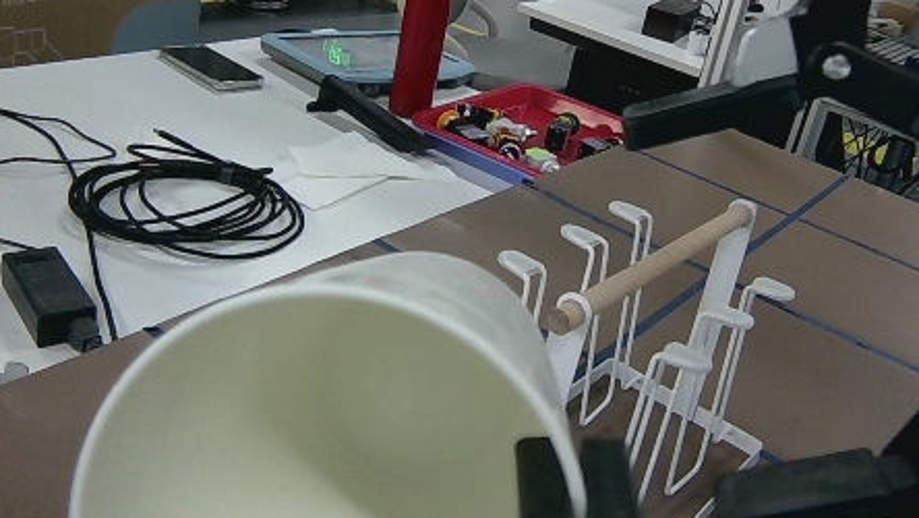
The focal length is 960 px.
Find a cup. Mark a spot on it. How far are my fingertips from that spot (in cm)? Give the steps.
Where the fingertips would meet: pixel (586, 497), depth ≈ 16.0 cm
Cup: pixel (315, 434), depth ≈ 21.0 cm
Forward = object depth - fingertip depth = 21.0 - 16.0 = 5.0 cm
Right of the fingertips ≈ -5.5 cm
Down from the fingertips ≈ 0.4 cm
Total distance = √(forward² + right² + down²) = √(5.0² + (-5.5)² + 0.4²) = 7.4 cm
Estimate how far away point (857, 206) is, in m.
1.222
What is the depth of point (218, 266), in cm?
92.0
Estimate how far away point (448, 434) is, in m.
0.216
